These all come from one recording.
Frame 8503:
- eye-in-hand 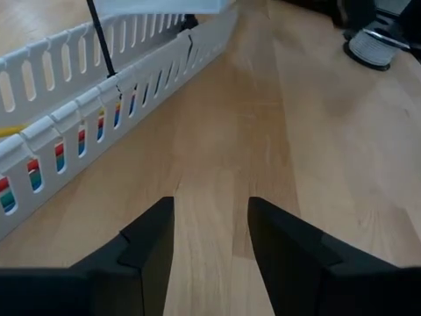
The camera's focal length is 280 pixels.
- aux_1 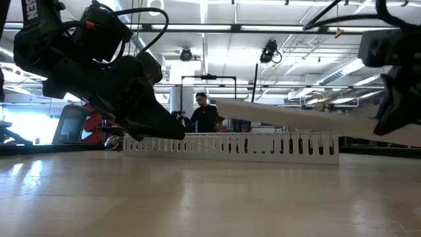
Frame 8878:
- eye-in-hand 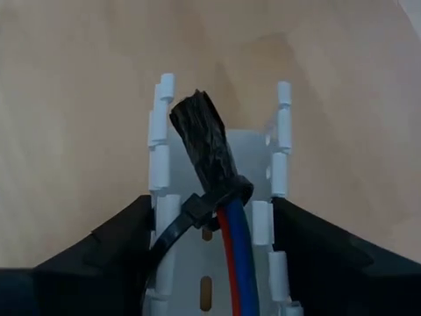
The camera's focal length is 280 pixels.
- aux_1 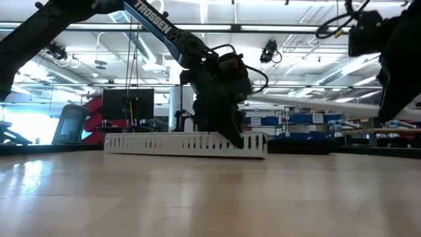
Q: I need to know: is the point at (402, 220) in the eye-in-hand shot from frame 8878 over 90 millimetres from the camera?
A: yes
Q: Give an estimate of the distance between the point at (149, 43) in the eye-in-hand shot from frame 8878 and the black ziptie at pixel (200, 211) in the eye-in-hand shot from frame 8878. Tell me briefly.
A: Around 85 millimetres, point to point.
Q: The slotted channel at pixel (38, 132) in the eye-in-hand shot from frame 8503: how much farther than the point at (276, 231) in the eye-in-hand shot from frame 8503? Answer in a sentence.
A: My estimate is 24 millimetres.
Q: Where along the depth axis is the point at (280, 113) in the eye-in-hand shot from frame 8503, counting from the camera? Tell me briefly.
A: Approximately 252 millimetres.
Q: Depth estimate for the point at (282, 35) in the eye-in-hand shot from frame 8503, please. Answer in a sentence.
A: The point at (282, 35) in the eye-in-hand shot from frame 8503 sits about 381 millimetres away.
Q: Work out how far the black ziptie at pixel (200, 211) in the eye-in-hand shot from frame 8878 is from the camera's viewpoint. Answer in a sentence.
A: That's 88 millimetres.
